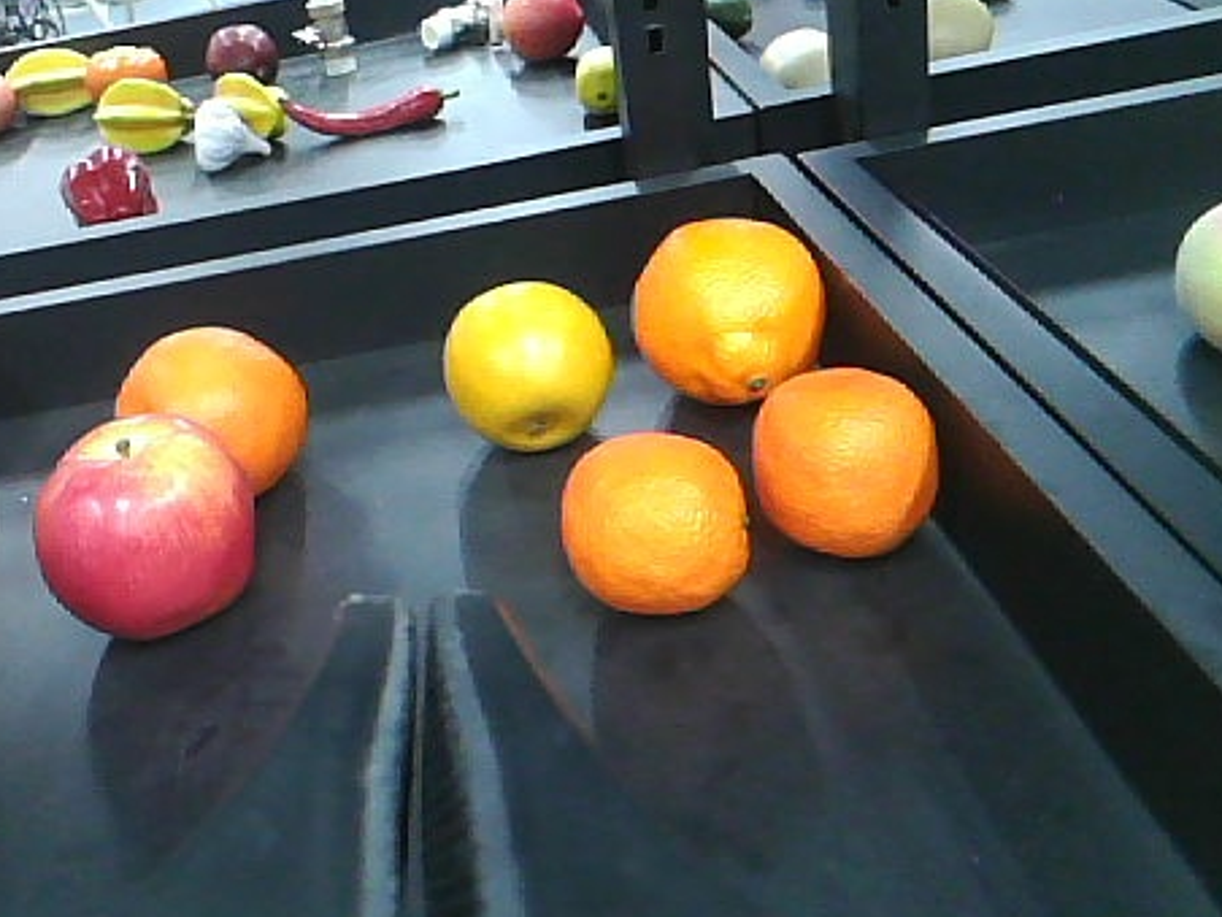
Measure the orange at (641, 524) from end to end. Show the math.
Actual size ≈ 7.2 cm
Edge pixels: (562, 531), (748, 517)
Apparent size = √((748 - 562)² + (531 - 517)²) = 187 px
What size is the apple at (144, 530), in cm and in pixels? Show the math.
Actual size ≈ 9.9 cm
Edge pixels: (144, 415), (144, 639)
Apparent size = 639 - 415 = 224 px
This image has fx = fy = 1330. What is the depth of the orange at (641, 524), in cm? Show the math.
Distance from the camera = focal length × actual size / apparent size = 1330 × 7.2 / 187 = 51.2 cm
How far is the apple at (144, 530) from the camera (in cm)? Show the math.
Distance from the camera = focal length × actual size / apparent size = 1330 × 9.9 / 224 = 58.8 cm
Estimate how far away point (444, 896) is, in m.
0.104
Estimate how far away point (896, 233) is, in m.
0.677
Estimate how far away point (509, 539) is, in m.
0.614
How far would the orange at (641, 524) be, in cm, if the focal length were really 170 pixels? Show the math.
Distance from the camera = focal length × actual size / apparent size = 170 × 7.2 / 187 = 6.5 cm
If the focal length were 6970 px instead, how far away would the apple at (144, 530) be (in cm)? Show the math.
Distance from the camera = focal length × actual size / apparent size = 6970 × 9.9 / 224 = 308.0 cm
